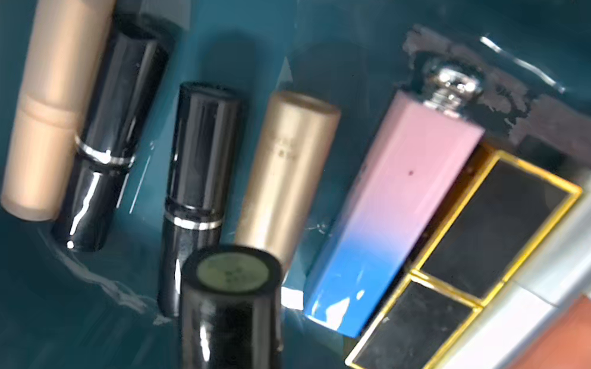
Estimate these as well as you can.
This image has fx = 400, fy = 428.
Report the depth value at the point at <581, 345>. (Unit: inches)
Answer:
about 5.1 inches
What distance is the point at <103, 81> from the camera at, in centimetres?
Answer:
about 11.0 centimetres
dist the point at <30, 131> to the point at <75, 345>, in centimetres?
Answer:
about 7.2 centimetres
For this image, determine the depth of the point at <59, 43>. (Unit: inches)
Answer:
about 4.3 inches
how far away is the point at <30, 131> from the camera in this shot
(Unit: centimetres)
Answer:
about 11.6 centimetres
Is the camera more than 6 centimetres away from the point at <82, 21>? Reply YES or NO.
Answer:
YES
